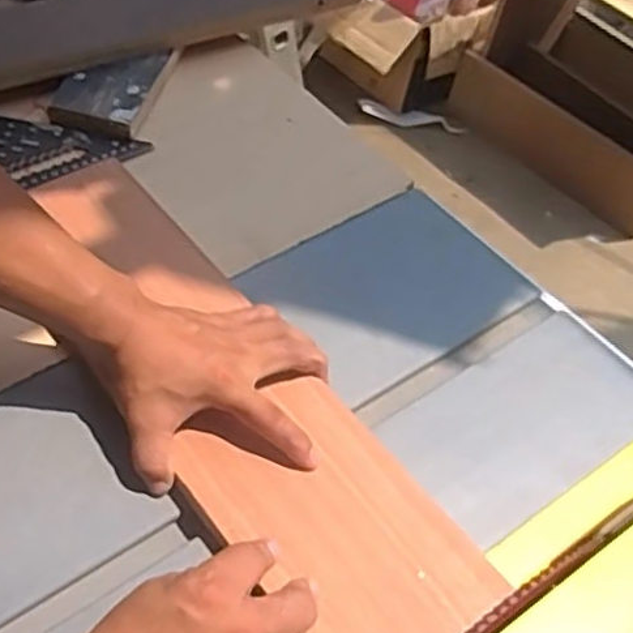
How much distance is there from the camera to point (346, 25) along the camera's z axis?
2237 mm

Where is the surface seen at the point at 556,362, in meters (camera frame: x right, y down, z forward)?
(0.185, 0.037, 0.682)

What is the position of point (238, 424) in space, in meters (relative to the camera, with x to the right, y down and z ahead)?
(-0.054, 0.074, 0.563)

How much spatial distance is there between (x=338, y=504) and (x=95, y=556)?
0.531ft

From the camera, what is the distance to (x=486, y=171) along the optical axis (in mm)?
2284

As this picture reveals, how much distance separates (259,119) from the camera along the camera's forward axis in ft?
2.747

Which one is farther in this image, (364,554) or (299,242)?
(299,242)

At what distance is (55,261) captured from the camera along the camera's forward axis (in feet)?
1.696

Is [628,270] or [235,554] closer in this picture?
[235,554]

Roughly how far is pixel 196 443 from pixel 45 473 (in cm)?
10.7

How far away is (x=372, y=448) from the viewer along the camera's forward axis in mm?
580

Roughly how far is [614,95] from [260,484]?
1.955m

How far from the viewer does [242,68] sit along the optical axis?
2.890 ft

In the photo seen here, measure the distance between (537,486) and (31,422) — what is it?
360 mm

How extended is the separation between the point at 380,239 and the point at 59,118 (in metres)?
0.323

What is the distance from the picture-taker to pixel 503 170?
2.283 m

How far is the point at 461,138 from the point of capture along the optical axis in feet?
7.714

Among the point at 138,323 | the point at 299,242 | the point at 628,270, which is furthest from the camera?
the point at 628,270

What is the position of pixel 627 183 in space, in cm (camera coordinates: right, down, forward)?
(72.8, -31.2, 212.1)

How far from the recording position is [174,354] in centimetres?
54.8

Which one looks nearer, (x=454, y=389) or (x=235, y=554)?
(x=235, y=554)

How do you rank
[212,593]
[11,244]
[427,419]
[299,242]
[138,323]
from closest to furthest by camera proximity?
[212,593], [11,244], [138,323], [427,419], [299,242]
